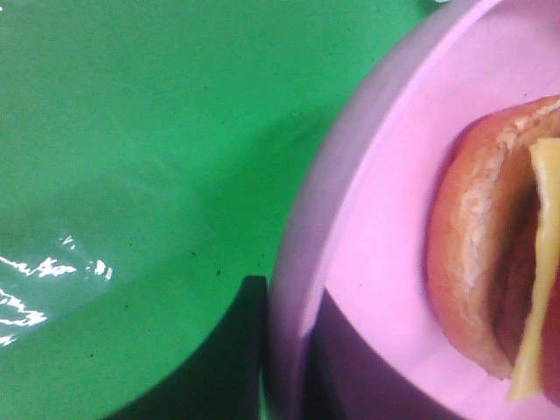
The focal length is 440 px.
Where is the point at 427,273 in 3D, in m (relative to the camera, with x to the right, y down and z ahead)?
(0.053, 0.028, 0.158)

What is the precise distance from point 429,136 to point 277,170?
0.143 metres

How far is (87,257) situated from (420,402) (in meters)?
0.195

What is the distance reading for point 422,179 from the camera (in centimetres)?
15.2

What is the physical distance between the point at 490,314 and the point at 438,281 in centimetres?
1.8

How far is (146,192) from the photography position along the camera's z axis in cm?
23.5

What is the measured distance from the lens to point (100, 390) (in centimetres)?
23.4

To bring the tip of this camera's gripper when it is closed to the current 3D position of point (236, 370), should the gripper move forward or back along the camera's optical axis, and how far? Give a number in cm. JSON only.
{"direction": "back", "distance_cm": 4.9}

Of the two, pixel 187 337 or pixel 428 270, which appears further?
pixel 187 337

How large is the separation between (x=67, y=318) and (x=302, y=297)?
0.175 m

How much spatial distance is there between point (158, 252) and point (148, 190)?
0.035 m

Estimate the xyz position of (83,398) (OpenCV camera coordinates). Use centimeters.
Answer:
(-10.2, 10.6, 23.0)

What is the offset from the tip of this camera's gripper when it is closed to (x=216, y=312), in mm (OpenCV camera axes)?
(-39, 41, 148)

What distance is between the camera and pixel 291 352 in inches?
3.53

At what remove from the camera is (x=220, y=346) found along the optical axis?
0.080 m

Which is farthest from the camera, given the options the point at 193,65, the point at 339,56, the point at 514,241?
the point at 339,56

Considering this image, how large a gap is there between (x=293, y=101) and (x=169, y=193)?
10.0 cm

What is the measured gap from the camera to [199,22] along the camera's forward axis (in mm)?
240

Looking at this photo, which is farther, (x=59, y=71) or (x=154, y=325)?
(x=154, y=325)

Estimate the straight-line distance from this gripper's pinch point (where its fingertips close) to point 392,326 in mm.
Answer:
53

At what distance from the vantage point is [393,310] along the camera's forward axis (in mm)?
153

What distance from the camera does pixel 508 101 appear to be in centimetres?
15.7

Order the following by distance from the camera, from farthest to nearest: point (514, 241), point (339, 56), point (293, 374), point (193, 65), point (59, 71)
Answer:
point (339, 56) > point (193, 65) > point (59, 71) > point (514, 241) > point (293, 374)

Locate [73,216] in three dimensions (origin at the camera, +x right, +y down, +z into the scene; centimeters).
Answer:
(-10.1, 1.1, 21.6)

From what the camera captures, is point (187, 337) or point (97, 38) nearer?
point (97, 38)

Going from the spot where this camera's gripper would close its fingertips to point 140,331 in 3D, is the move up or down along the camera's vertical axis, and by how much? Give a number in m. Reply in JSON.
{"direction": "down", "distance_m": 0.044}

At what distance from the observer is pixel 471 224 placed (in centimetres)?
14.0
